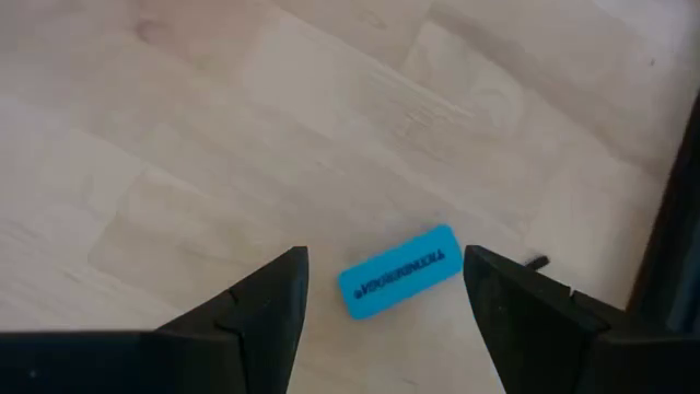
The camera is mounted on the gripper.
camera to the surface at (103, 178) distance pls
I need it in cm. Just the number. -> 14.8
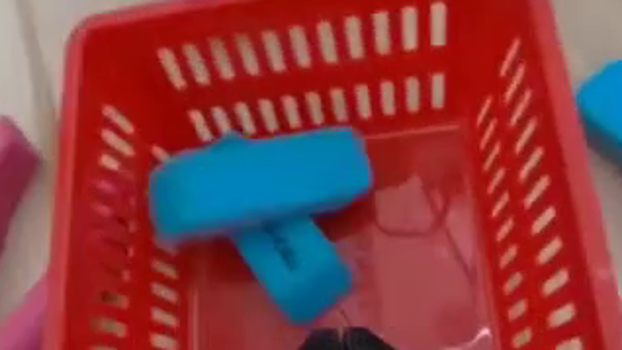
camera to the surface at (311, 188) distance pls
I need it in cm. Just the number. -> 17.2
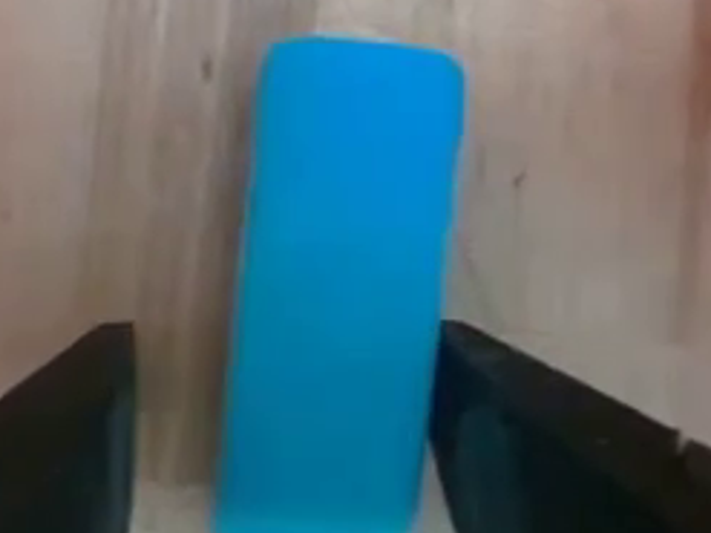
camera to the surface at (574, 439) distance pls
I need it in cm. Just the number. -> 8.1
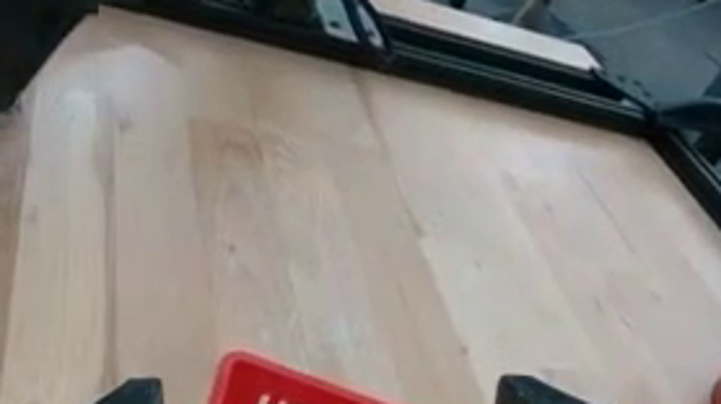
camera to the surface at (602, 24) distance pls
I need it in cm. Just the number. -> 360.9
